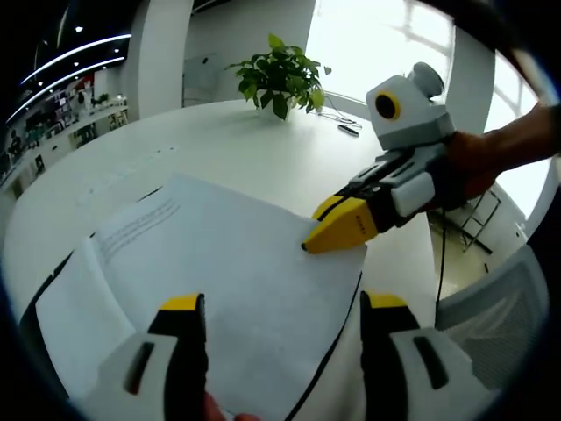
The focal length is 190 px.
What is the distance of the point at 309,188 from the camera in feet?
1.049

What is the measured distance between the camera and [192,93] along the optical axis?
2.507m

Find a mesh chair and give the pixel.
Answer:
[499, 298]

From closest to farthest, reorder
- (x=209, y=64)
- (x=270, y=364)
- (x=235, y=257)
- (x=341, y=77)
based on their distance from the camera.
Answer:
(x=270, y=364), (x=235, y=257), (x=341, y=77), (x=209, y=64)

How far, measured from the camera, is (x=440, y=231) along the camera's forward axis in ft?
4.808

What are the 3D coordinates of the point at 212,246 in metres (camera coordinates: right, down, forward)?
(-0.075, 0.038, 0.185)

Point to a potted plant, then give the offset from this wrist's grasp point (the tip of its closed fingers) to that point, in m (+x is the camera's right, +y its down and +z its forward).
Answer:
[280, 80], offset (-0.009, -0.533, 0.438)

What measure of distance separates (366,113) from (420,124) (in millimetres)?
2168

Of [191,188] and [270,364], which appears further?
[191,188]

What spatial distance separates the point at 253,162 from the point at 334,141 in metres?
0.349

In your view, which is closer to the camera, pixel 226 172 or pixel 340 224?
pixel 340 224

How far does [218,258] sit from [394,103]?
0.713 ft

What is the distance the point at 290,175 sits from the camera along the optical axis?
0.343 meters

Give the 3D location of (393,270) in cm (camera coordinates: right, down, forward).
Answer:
(14.5, 7.9, 20.2)

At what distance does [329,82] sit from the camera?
5.918 feet

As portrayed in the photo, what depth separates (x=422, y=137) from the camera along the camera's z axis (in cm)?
10.9

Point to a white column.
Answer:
(162, 52)

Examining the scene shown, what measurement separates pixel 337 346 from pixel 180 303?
13.7 cm

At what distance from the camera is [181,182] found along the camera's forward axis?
10.65 inches

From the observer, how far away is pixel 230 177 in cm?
30.9
